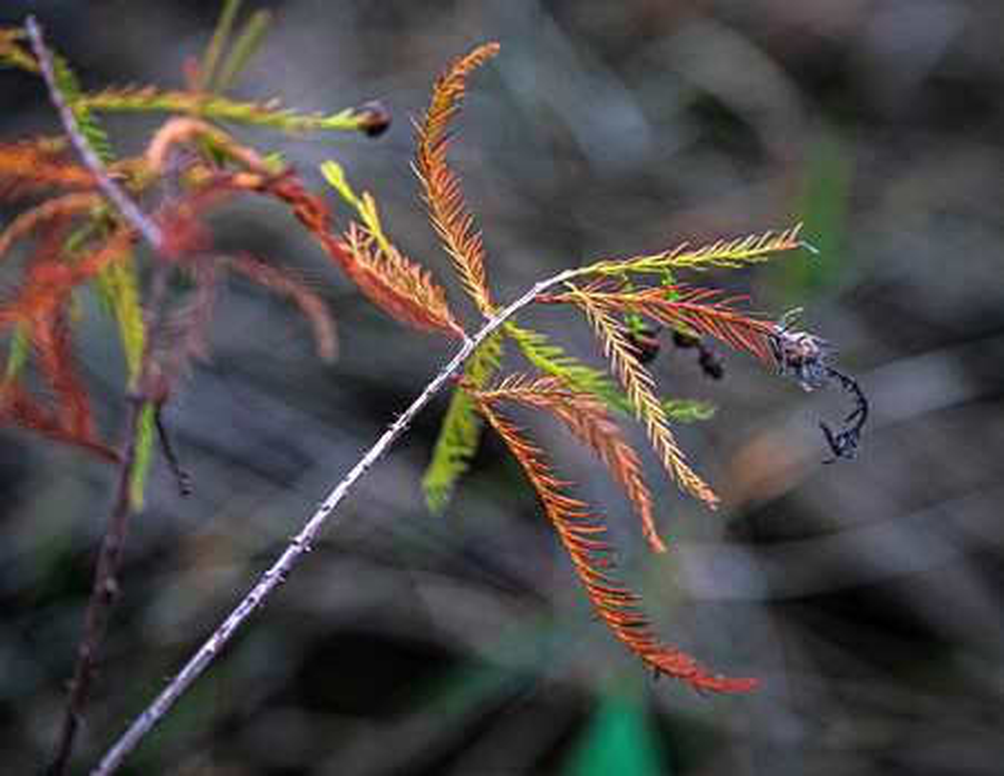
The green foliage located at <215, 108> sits 21.5 cm from the camera.
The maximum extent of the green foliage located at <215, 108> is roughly 5.0 cm.
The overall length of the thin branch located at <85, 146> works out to 4.4 cm.
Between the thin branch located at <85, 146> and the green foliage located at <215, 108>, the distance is 2.4 cm.
